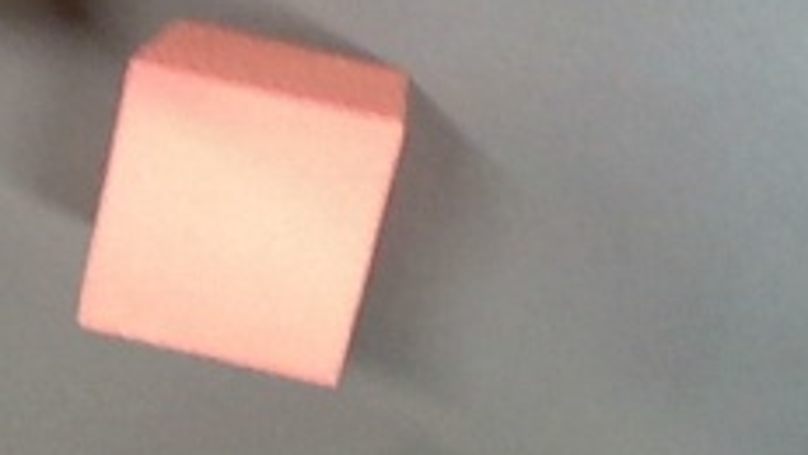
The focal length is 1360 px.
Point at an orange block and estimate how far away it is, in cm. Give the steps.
Location: (250, 166)
Endpoints: (108, 168), (377, 231)
Size in pixels = √((377 - 108)² + (231 - 168)²) = 276 px
Actual size ≈ 5.9 cm
Distance = focal length · actual size / size in pixels = 1360 · 5.9 / 276 = 29.1 cm
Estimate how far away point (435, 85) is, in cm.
34.5
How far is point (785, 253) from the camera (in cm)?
34.9
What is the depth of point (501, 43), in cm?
34.2
